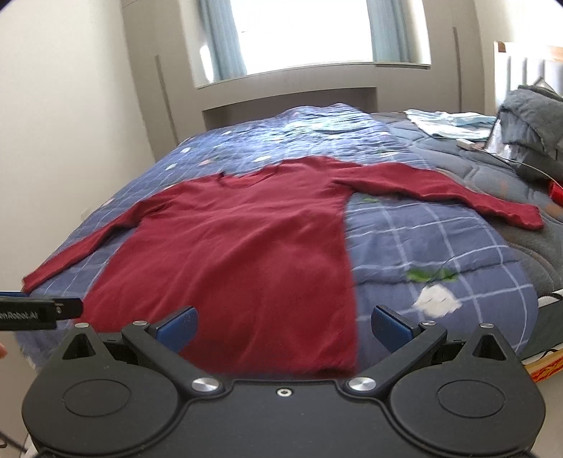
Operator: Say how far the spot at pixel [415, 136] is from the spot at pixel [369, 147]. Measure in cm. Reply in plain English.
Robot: Approximately 38.0 centimeters.
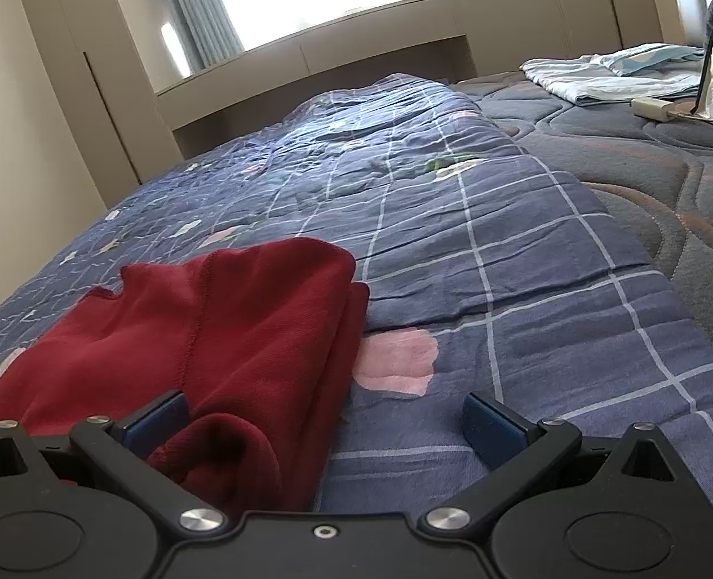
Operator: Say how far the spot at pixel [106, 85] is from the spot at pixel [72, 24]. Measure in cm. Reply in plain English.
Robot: Approximately 41.3 centimeters.
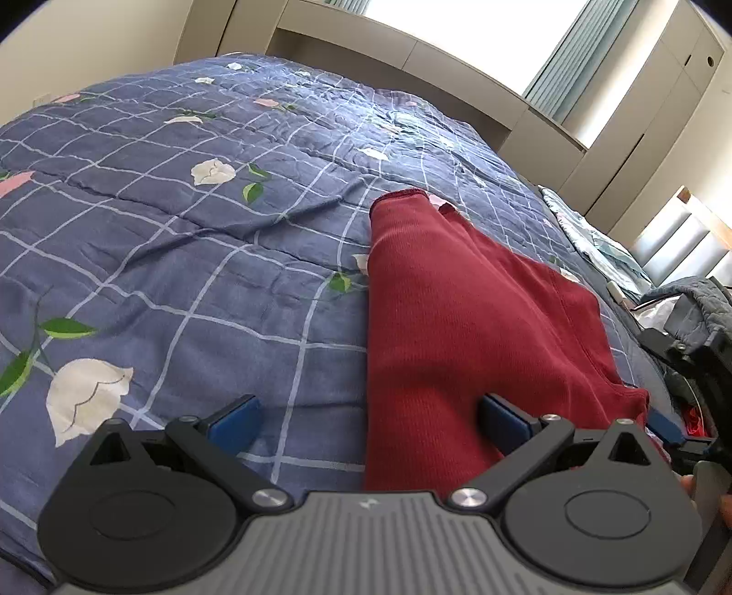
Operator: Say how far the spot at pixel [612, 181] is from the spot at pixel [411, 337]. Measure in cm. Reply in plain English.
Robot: Approximately 228.6 centimeters.
